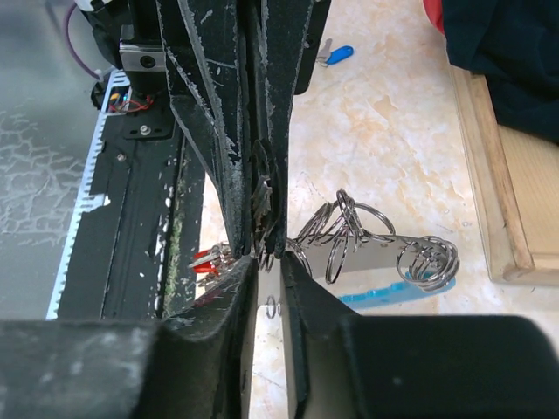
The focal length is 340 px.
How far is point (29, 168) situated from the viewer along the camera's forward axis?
469 millimetres

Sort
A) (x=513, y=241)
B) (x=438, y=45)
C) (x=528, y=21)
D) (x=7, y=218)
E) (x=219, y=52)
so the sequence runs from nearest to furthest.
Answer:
(x=219, y=52), (x=513, y=241), (x=528, y=21), (x=7, y=218), (x=438, y=45)

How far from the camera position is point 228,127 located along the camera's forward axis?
0.093 meters

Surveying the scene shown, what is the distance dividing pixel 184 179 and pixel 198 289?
5.96 inches

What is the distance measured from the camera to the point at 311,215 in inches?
16.08

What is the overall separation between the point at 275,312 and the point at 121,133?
13.02 inches

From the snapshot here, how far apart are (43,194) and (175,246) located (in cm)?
19.9

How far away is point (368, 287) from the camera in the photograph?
1.207 ft

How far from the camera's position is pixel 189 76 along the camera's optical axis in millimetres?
116

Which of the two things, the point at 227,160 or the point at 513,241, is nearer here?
the point at 227,160

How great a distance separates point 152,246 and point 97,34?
0.844 feet

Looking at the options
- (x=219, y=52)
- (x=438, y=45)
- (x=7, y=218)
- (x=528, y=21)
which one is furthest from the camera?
(x=438, y=45)

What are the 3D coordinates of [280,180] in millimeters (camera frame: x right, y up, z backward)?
(0, 9, -101)

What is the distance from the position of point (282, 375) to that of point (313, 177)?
229 millimetres

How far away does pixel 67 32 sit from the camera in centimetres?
57.9

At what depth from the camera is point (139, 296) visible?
0.385 m

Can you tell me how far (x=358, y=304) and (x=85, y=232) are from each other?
1.106ft

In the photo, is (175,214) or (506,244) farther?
(175,214)

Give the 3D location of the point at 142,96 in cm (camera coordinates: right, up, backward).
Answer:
(-20.1, 17.1, -50.0)

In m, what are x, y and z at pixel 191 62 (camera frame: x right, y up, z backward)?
(-0.031, 0.052, -0.119)

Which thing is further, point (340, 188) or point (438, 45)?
point (438, 45)

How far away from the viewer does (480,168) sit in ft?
1.254

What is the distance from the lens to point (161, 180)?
1.468ft
